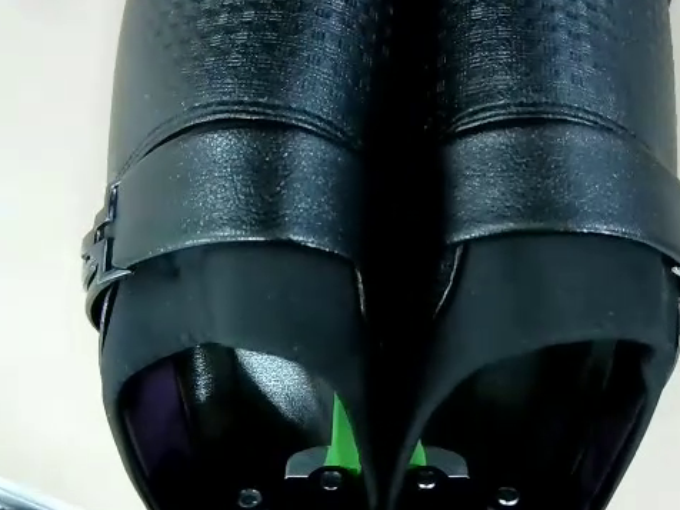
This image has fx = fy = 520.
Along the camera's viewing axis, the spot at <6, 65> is 16 centimeters out.
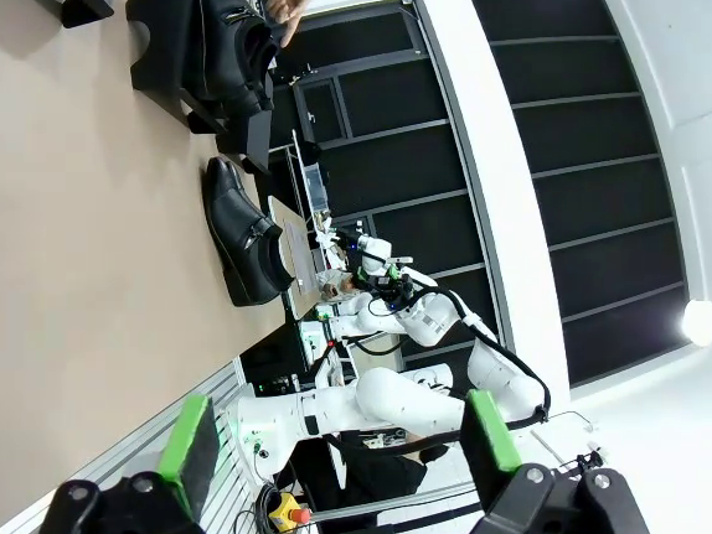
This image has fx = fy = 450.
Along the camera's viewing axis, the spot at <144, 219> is 49 centimeters out.
